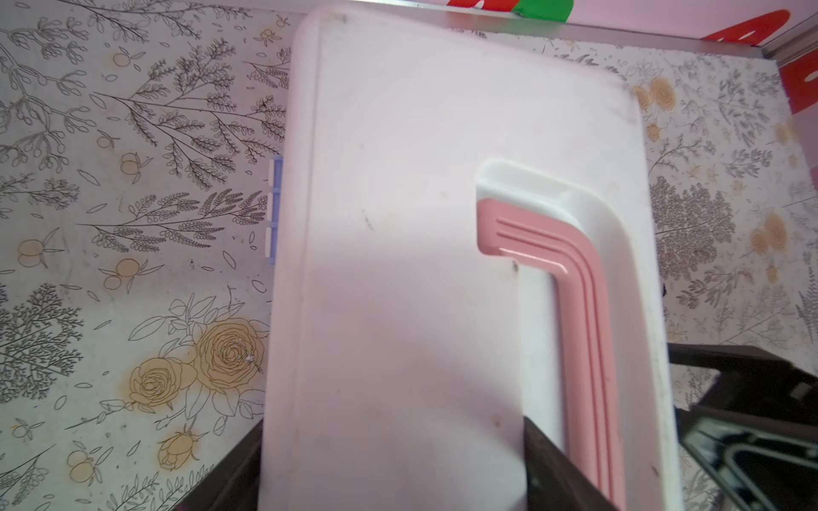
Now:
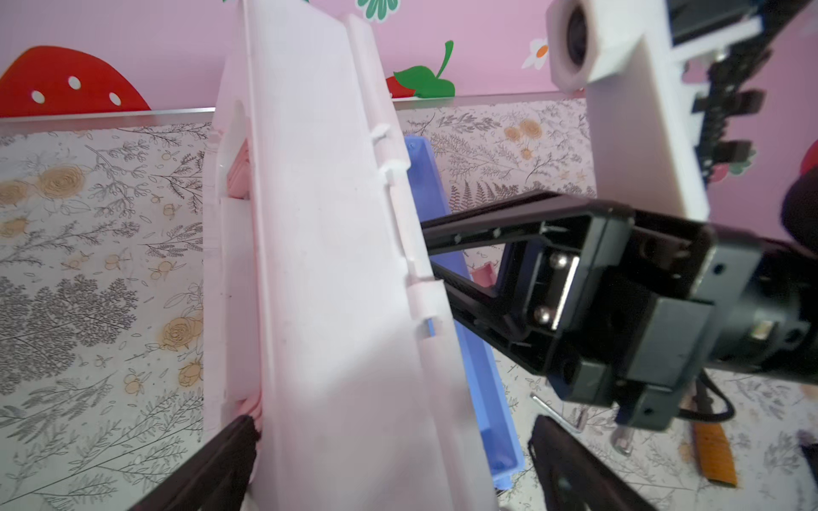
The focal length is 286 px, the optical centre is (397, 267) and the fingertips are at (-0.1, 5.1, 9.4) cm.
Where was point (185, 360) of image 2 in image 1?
[167, 428]
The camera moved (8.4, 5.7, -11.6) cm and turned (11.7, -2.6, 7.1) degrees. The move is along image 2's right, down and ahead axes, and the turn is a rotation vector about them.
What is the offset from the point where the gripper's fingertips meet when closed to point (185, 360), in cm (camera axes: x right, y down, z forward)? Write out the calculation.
Same point in image 1: (167, 428)
Lens distortion: small
Without the rotation = (167, 428) rotated by (-11.7, 2.6, -7.1) degrees = (180, 540)
Parallax in y = 540 - 360 = 180 px
Pixels from centre = 540 - 267 = 273 px
Depth = (focal length × move down - pixels from centre × move ahead) / parallax = (286 × 5.7 - 273 × (-11.6)) / 180 = (1630.2 - (-3166.8)) / 180 = 4797 / 180 = 26.6 cm
Right of the camera ≈ -19.7 cm
Down from the camera ≈ 8.0 cm
From the fingertips = (right, down, depth) - fingertips = (-19.7, 8.0, 26.6) - (-0.1, 5.1, 9.4) = (-19.6, 2.9, 17.2) cm
Between the fingers? no
